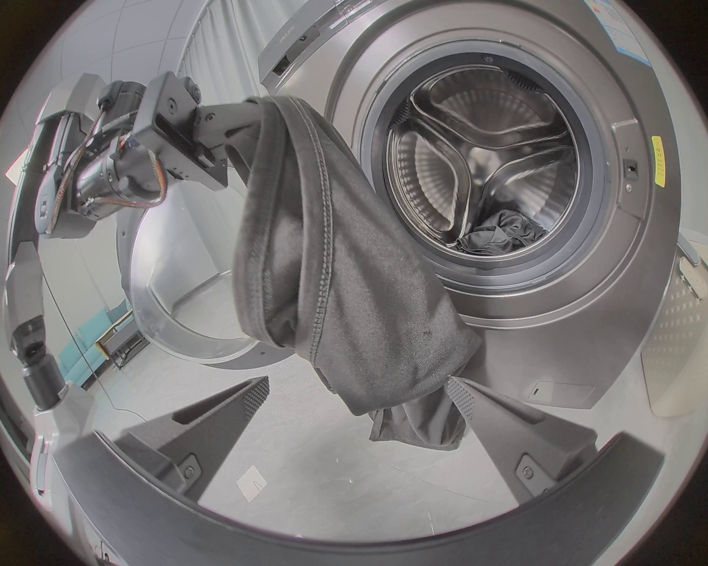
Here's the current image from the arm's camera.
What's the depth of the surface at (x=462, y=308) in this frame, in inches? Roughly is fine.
11 inches
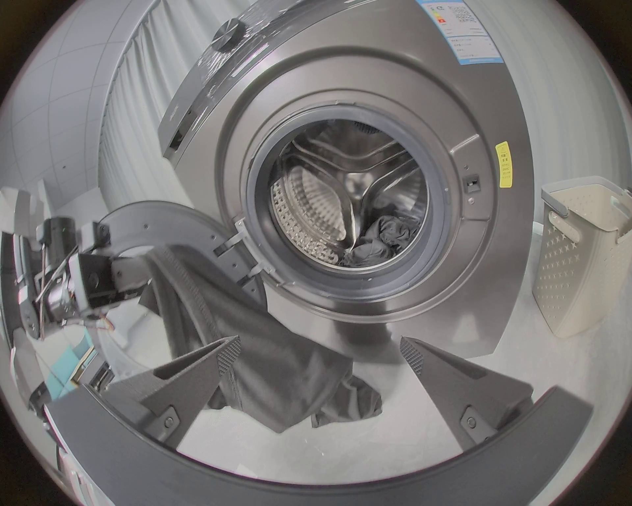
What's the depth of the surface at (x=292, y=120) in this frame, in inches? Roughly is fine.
7 inches
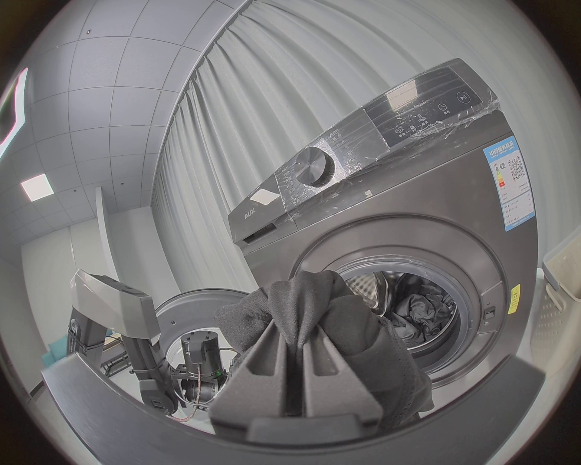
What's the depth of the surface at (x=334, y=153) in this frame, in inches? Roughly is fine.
8 inches
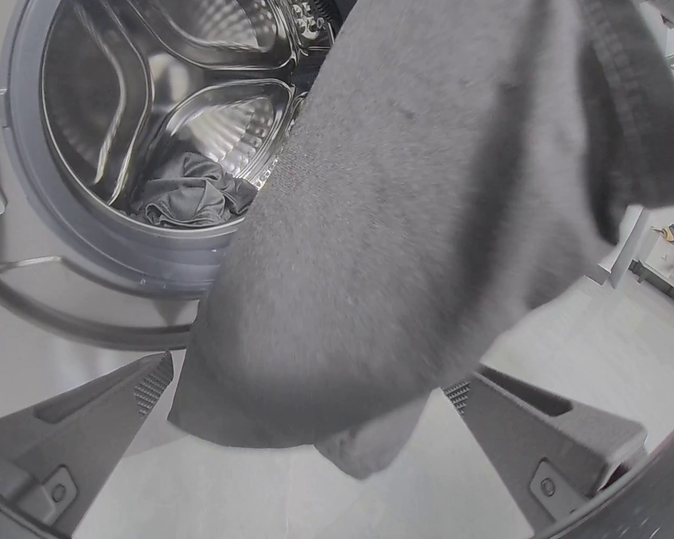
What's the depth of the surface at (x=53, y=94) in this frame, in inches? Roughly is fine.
8 inches
